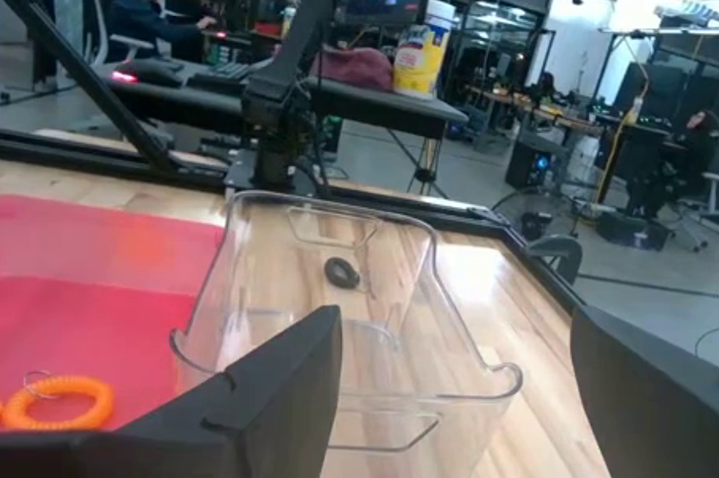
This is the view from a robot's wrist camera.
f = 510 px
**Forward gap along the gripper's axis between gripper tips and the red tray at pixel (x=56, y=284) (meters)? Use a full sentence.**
Depth-wise, along the approach, the red tray lies in front of the fingers by 0.280 m.

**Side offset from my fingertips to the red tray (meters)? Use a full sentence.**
The sideways correction needed to align the end effector with the red tray is 0.302 m left.

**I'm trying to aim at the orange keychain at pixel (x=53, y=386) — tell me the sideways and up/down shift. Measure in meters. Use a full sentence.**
For a straight-on approach to the orange keychain at pixel (x=53, y=386), shift the end effector 0.226 m left and 0.134 m down.

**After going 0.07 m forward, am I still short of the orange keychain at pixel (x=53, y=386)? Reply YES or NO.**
YES

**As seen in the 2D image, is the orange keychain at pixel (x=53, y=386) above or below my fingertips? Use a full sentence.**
The orange keychain at pixel (x=53, y=386) appears below the fingertips in the 2D image.

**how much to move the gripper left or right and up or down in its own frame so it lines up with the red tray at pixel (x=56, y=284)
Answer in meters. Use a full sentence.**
The in-plane displacement from the gripper axis to the red tray at pixel (x=56, y=284) amounts to 0.302 m left and 0.124 m down.

